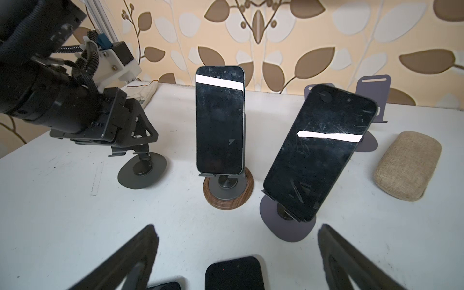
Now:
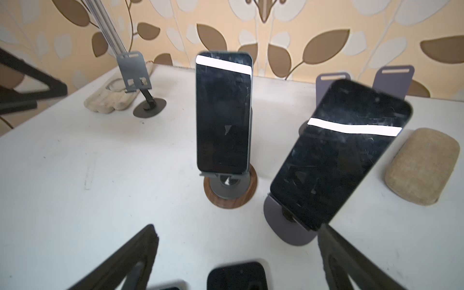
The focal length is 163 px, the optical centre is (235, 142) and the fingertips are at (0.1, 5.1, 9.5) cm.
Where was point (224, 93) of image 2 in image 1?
[220, 101]
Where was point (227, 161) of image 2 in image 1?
[224, 161]
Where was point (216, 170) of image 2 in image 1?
[214, 171]
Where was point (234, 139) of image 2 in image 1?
[229, 141]
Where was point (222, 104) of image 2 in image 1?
[219, 111]
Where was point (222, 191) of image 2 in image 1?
[220, 192]
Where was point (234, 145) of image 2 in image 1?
[230, 147]
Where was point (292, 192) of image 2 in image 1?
[282, 187]
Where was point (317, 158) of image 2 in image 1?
[303, 154]
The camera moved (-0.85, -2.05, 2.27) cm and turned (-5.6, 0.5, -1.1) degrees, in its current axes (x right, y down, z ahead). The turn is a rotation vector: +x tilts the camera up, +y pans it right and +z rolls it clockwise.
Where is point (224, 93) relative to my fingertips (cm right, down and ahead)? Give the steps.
Match in image 1: (220, 101)
Lens distortion: small
Without the rotation = (220, 101) rotated by (5.6, -0.5, 1.1) degrees = (219, 83)
Shift in y = 83 - 93 = -10 px
Pixels from centre = 83 - 142 = -59 px
Depth = (focal length × move down - pixels from centre × move ahead) / shift = (163 × (-2.05) - (-59) × 2.27) / (-10) = (-334.15 - (-133.93)) / (-10) = -200.22 / (-10) = 20.0 cm
Right of the camera ≈ -1.4 cm
Down from the camera ≈ -5.6 cm
Offset = (right, down, depth) - fingertips = (-1.4, -5.6, 20.0) - (0.1, 5.1, 9.5) = (-1.5, -10.7, 10.5) cm
Would the fingertips close on that exact spot? no
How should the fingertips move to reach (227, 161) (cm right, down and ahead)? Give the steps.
Match in image 1: (224, 161)
Lens distortion: small
Without the rotation = (224, 161) rotated by (5.6, -0.5, 1.1) degrees = (222, 145)
Shift in y = 145 - 161 = -16 px
Pixels from centre = 145 - 142 = 3 px
Depth = (focal length × move down - pixels from centre × move ahead) / shift = (163 × (-2.05) - 3 × 2.27) / (-16) = (-334.15 - 6.81) / (-16) = -340.96 / (-16) = 21.3 cm
Right of the camera ≈ -1.0 cm
Down from the camera ≈ 2.3 cm
Offset = (right, down, depth) - fingertips = (-1.0, 2.3, 21.3) - (0.1, 5.1, 9.5) = (-1.1, -2.8, 11.8) cm
Would the fingertips close on that exact spot? no
